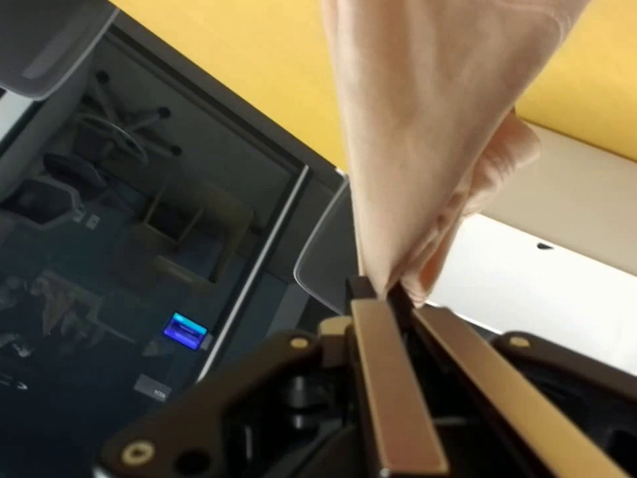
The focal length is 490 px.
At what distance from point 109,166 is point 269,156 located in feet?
4.130

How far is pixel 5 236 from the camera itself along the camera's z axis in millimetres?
3287

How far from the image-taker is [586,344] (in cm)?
84.3

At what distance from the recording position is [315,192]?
3.780 m

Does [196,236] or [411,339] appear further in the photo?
[196,236]

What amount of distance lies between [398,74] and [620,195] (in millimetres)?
548

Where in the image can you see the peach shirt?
[422,99]

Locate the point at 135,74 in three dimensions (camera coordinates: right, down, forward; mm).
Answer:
(-1115, -999, 2895)

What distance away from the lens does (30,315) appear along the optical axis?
10.758 ft

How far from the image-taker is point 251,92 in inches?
32.16

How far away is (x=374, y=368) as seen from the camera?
0.102 metres

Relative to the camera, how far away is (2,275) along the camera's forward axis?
10.614 ft

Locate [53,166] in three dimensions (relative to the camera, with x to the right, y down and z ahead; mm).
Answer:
(-1697, -462, 3013)

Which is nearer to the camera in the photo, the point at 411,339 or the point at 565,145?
the point at 411,339

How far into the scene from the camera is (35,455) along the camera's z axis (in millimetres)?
3157

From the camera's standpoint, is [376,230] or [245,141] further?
[245,141]

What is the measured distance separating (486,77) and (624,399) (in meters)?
0.097

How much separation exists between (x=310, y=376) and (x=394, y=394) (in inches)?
1.18
